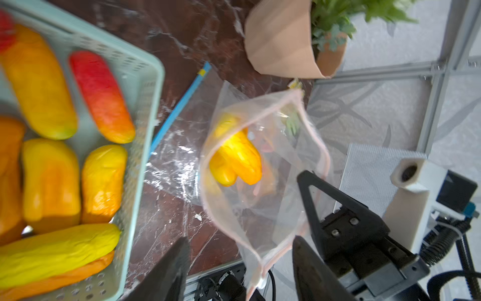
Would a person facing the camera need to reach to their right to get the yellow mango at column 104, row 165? Yes.
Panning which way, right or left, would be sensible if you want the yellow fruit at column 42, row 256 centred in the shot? Left.
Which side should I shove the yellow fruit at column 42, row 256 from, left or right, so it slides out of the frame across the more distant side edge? Left.
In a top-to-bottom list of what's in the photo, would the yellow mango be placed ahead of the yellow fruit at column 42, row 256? Yes.
